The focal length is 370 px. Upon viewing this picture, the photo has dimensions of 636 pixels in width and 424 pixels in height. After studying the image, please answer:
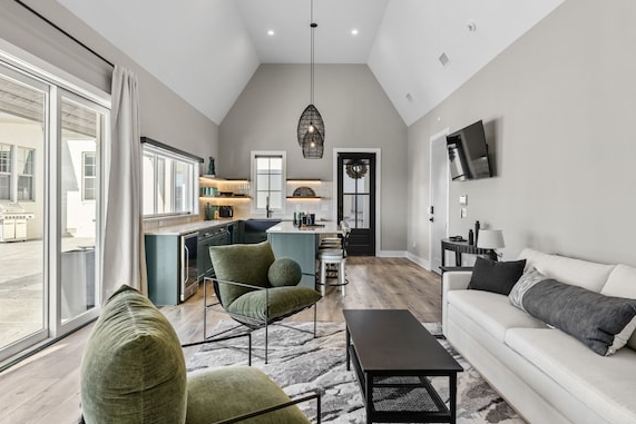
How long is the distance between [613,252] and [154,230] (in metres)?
4.53

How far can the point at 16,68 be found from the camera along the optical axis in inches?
107

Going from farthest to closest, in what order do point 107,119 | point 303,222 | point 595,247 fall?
point 303,222 > point 107,119 > point 595,247

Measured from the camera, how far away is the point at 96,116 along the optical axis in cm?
380

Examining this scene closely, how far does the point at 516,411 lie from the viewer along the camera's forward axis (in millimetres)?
2212

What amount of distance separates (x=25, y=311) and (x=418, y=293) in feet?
14.0

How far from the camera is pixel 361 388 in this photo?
219 cm

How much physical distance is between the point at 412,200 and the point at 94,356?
7.39 meters

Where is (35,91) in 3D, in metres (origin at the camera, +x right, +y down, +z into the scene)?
(-2.31, -0.98, 2.98)

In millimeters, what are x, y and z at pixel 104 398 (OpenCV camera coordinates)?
(-556, 486, 971)

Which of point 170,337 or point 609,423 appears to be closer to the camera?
point 170,337

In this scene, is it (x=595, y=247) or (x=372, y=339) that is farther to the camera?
(x=595, y=247)

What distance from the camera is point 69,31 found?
309 cm

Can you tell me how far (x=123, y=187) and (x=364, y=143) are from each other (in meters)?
5.52

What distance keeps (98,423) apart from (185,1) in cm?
461

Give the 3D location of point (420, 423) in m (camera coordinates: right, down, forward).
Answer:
(0.53, 1.10, 1.98)

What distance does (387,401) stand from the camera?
2.24 metres

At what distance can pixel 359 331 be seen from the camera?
2.38 m

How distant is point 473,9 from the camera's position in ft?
13.2

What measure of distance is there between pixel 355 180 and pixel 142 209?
17.0 ft

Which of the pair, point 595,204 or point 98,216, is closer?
point 595,204

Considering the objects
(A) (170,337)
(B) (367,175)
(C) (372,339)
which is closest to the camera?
(A) (170,337)

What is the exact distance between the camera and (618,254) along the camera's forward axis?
2.63 m
